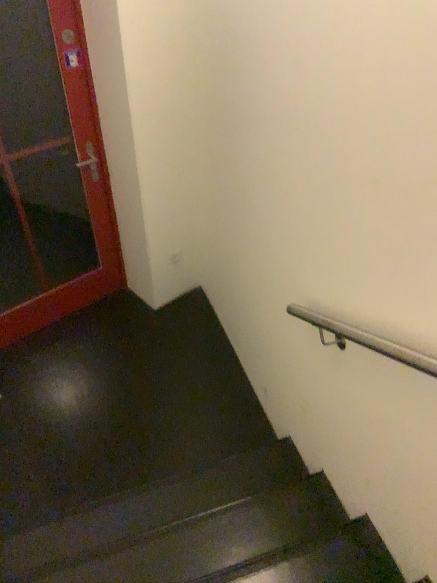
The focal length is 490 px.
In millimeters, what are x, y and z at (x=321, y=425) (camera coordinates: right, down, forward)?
(411, 558, 1929)

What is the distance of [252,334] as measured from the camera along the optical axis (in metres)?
2.49

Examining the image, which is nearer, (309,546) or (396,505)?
(396,505)

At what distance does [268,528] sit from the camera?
176cm

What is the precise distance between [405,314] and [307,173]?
0.57 metres

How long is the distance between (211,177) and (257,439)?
1.36 m

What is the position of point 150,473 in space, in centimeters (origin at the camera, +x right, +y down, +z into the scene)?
(-31, 87, 224)

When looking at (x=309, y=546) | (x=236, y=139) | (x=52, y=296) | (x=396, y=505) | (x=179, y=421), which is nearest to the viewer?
(x=396, y=505)

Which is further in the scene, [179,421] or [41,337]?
[41,337]

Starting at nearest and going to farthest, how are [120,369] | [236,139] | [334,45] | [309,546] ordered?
[334,45] → [309,546] → [236,139] → [120,369]

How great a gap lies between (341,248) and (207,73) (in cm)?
129

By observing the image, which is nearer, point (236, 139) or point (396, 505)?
point (396, 505)

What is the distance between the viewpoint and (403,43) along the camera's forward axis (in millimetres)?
1021

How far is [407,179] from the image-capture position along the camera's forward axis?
110 centimetres

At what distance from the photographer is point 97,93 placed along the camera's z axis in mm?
2400

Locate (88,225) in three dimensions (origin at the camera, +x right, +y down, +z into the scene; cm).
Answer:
(-89, -42, 337)

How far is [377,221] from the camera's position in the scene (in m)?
1.24

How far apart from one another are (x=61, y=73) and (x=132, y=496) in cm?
206

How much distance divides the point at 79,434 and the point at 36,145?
1531 millimetres

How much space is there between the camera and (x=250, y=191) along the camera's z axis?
6.75ft

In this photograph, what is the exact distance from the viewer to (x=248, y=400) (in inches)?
103

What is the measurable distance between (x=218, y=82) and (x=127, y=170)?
0.74 meters

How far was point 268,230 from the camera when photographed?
1.96 meters
